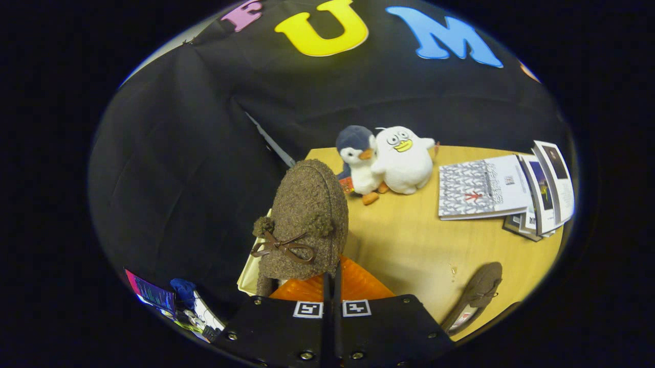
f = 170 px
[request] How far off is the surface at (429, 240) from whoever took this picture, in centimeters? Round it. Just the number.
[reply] 35
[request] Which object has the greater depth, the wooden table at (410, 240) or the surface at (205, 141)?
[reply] surface at (205, 141)
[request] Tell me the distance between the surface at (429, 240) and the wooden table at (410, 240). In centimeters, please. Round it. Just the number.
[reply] 5
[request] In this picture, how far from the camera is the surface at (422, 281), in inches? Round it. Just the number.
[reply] 12
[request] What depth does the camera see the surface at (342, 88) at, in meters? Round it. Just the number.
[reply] 0.53
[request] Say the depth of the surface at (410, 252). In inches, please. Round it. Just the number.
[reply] 14
